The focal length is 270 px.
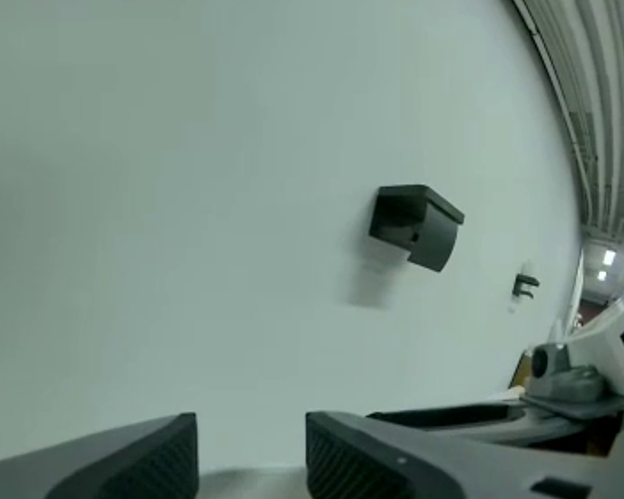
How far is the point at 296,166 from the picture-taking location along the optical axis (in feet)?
1.395

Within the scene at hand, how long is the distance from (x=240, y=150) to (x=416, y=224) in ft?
1.044

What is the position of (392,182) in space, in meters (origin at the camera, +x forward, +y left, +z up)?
(0.559, -0.166, 0.140)

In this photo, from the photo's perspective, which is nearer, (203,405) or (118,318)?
(118,318)

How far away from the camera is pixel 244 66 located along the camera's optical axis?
1.172 ft

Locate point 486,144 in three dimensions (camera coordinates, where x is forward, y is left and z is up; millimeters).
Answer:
(825, -576, 348)

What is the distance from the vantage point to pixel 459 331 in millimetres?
868

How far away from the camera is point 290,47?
0.396 metres

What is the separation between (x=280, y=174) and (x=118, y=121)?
0.239 meters

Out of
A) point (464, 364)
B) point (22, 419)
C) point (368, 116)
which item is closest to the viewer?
point (22, 419)

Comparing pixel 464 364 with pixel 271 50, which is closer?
pixel 271 50

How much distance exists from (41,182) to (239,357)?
1.260ft

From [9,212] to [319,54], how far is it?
0.523 metres

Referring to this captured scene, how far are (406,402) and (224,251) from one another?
2.388 ft

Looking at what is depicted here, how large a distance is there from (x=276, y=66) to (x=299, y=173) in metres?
0.174

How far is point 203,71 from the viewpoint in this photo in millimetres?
324

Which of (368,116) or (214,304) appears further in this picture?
(368,116)

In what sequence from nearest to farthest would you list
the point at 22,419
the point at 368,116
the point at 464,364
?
the point at 22,419 → the point at 368,116 → the point at 464,364

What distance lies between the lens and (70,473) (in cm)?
3.4

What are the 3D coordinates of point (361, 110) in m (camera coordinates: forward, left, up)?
(0.494, -0.099, 0.260)

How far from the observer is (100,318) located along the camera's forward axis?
275mm

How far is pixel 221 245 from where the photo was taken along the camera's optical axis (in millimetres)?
368

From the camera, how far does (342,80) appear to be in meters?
0.461
